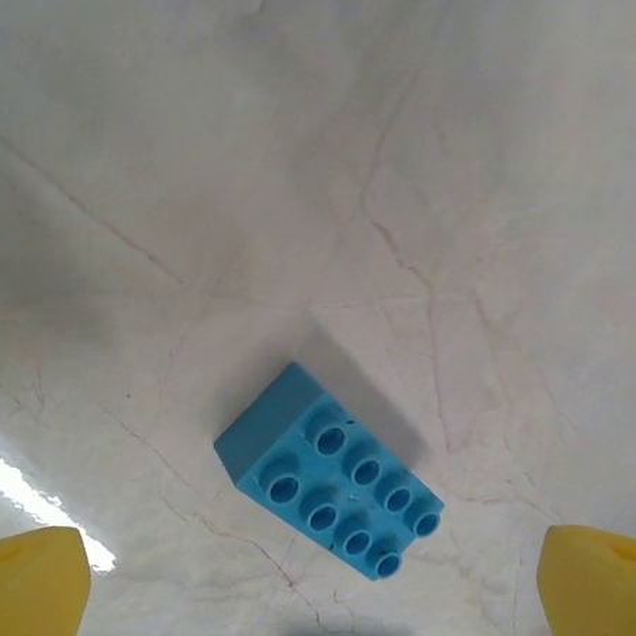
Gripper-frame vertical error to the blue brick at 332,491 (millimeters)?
Down: 26 mm.

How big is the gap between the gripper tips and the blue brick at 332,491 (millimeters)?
53 mm.

